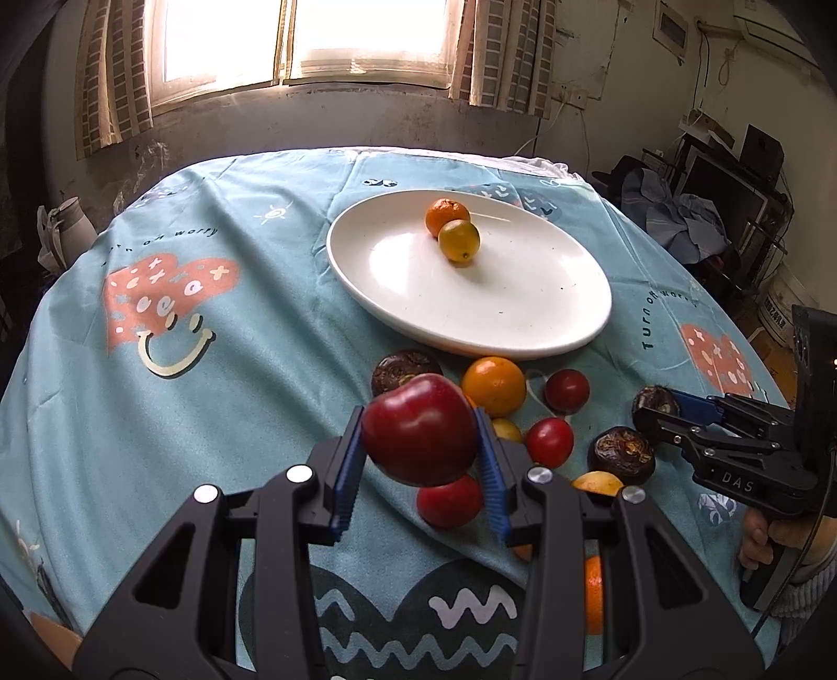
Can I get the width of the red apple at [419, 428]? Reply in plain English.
About 3.7 cm across.
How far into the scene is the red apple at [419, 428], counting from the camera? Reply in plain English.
Roughly 9.1 cm from the viewpoint.
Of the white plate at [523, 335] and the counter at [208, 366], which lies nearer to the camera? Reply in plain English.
The counter, it seems.
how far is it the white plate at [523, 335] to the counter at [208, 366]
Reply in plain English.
roughly 22.6 cm
